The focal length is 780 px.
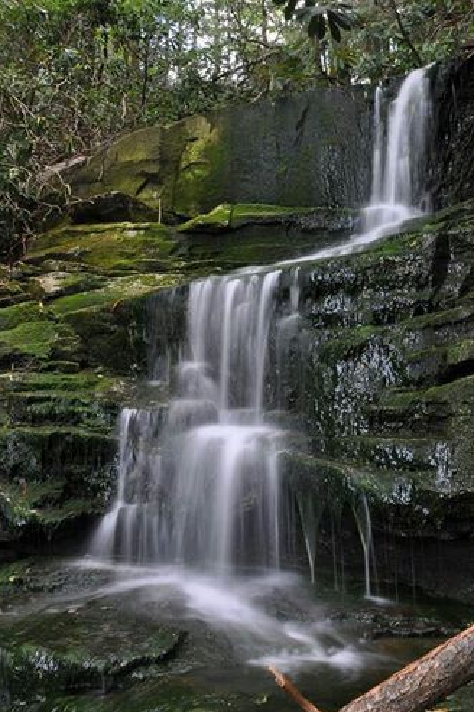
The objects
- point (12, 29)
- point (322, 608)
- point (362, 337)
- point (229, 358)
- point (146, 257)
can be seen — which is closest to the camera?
point (322, 608)

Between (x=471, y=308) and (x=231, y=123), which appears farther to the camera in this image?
(x=231, y=123)

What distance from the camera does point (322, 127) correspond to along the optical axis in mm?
10369

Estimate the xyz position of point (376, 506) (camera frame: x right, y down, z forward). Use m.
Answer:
(0.89, 0.95, 5.03)

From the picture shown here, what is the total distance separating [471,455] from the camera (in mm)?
4941

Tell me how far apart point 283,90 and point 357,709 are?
1150 centimetres

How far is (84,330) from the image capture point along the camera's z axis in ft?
26.4

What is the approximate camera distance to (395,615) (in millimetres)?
4876

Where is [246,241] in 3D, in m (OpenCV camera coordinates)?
(0.12, -1.45, 9.82)

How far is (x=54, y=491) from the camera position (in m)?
6.53

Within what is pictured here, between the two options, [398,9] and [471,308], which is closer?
[471,308]

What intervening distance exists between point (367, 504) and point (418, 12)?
8.34 meters

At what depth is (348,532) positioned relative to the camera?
5440mm

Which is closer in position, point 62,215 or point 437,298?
point 437,298

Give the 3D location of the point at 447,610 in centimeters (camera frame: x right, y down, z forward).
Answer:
(131, 158, 494)

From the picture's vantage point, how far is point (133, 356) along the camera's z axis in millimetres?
8041

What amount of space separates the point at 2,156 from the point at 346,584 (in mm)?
7748

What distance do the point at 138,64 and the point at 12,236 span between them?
14.9 ft

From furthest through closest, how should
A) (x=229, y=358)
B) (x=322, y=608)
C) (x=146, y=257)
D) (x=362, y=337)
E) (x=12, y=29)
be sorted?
1. (x=12, y=29)
2. (x=146, y=257)
3. (x=229, y=358)
4. (x=362, y=337)
5. (x=322, y=608)

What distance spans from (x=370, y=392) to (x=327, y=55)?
8010 millimetres

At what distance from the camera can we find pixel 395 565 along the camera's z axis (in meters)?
5.29

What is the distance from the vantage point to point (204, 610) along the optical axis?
17.3 ft

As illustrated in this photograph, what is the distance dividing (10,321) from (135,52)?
7087 mm
